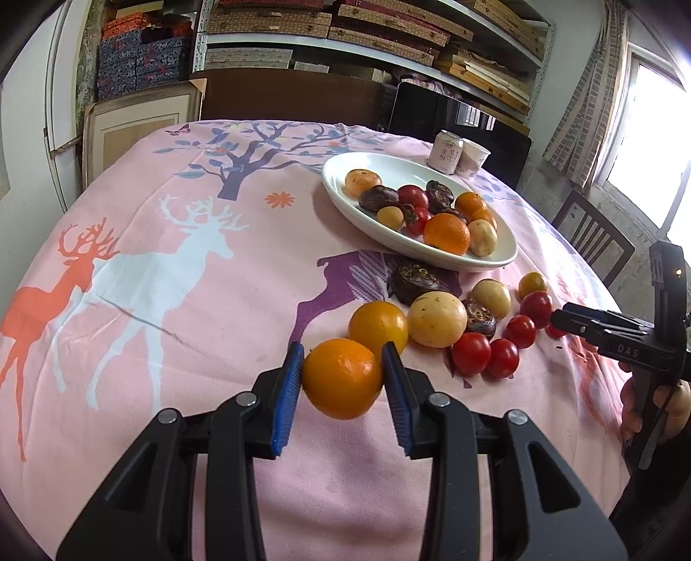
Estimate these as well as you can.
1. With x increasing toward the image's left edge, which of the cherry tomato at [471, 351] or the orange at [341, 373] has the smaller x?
the cherry tomato
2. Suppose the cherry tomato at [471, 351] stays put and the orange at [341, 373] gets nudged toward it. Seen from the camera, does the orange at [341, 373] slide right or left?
right
